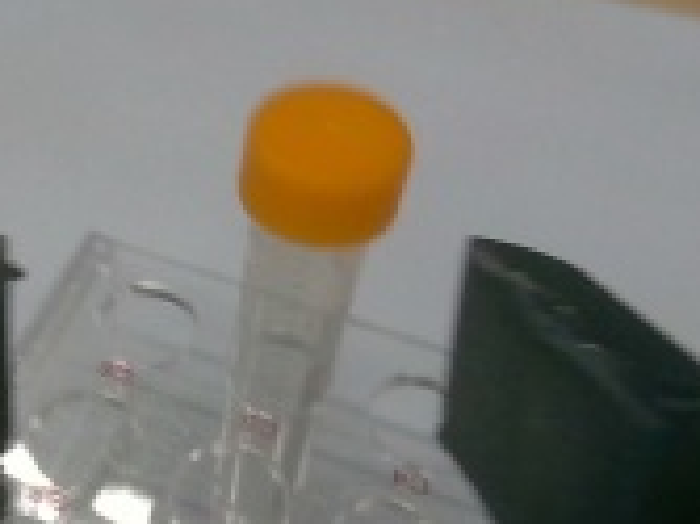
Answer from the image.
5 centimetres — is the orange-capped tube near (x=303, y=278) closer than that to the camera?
No
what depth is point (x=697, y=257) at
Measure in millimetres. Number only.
287
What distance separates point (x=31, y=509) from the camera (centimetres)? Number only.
13.0
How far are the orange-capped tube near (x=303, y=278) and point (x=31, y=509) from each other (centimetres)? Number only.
5.4
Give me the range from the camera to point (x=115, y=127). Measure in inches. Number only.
11.3
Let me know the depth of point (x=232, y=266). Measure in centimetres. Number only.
25.7
